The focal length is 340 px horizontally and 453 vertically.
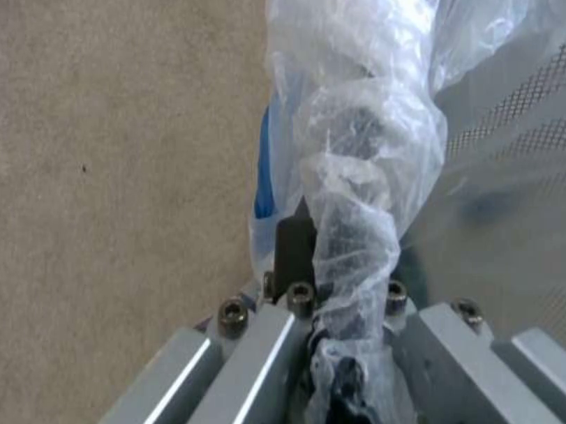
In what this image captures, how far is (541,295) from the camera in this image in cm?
22.1

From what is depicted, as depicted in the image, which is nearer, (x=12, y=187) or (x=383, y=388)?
(x=383, y=388)

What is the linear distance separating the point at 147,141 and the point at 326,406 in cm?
38.1

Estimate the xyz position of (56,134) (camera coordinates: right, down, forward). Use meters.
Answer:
(-0.254, -0.065, 0.385)

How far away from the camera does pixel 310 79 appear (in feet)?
0.418

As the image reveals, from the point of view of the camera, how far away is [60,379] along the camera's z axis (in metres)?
0.345

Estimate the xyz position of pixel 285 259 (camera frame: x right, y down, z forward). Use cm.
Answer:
(0.1, 1.2, 11.7)

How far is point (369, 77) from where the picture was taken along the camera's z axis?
0.110m

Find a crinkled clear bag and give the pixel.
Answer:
(366, 164)

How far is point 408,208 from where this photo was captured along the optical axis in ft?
0.361

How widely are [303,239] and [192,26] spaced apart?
0.409 metres

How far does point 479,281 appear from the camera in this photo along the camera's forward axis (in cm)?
24.8

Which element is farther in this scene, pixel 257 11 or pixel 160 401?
pixel 257 11

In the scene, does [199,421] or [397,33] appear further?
[397,33]

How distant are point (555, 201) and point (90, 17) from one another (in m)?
0.487

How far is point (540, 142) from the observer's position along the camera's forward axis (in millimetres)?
208

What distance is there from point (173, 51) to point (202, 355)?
0.421 m

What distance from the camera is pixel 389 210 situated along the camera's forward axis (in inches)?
4.24
